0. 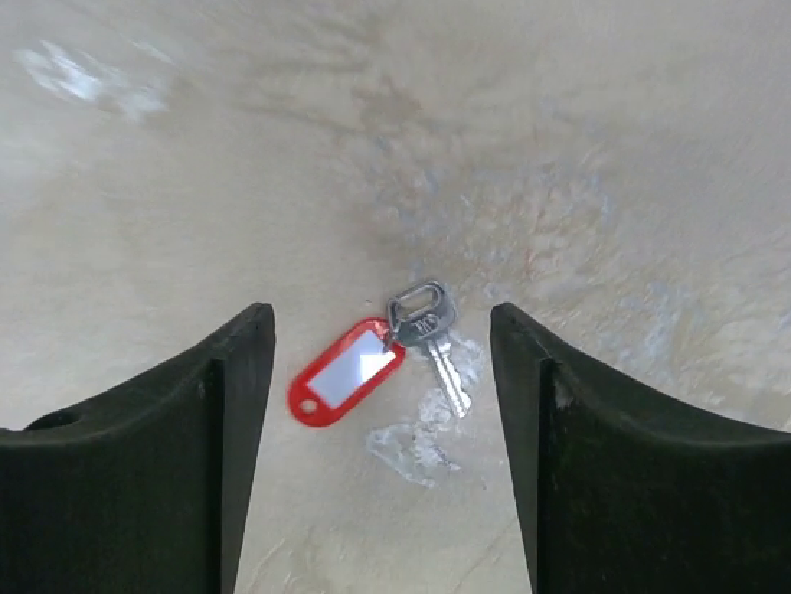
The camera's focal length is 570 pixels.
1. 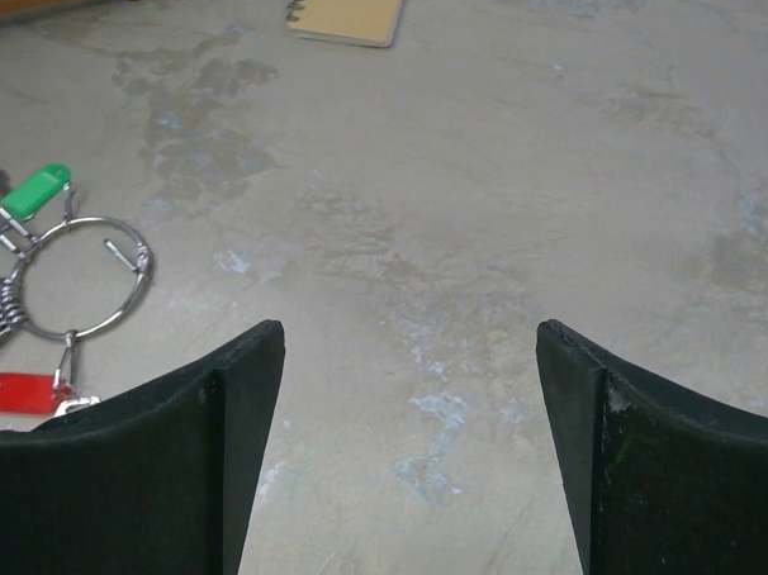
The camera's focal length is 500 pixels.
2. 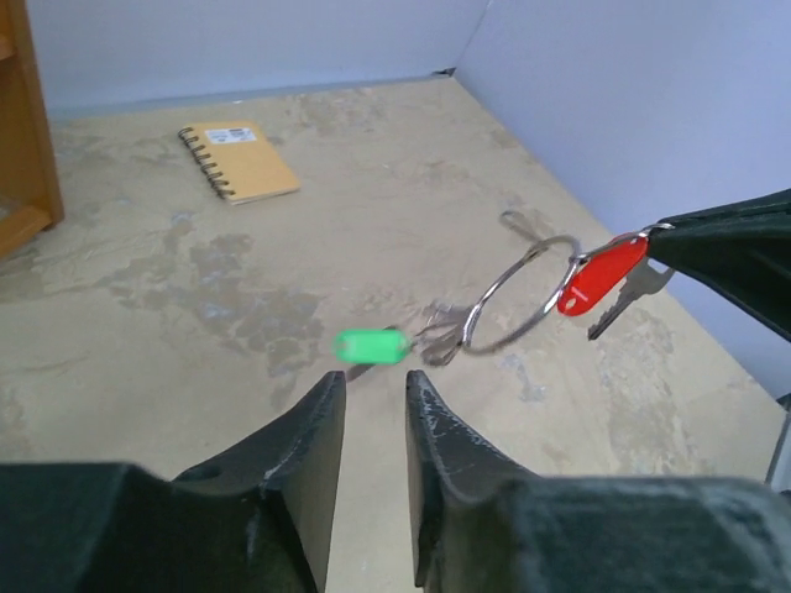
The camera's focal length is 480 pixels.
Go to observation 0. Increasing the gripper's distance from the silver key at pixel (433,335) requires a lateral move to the left.
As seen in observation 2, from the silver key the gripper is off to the left.
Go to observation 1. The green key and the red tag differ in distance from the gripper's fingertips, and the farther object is the green key.
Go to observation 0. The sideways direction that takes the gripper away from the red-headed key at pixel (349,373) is right.
